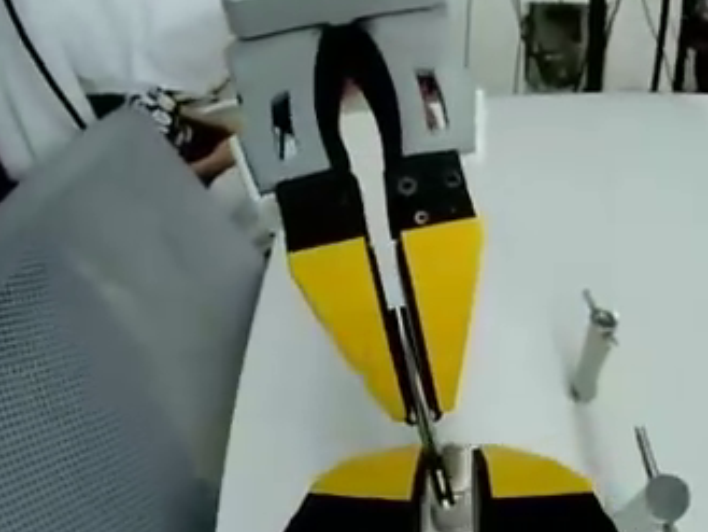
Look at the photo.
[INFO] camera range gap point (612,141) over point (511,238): 8 cm
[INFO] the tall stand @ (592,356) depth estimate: 19 cm
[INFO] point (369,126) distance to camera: 52 cm
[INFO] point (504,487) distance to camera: 8 cm
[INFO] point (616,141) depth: 41 cm
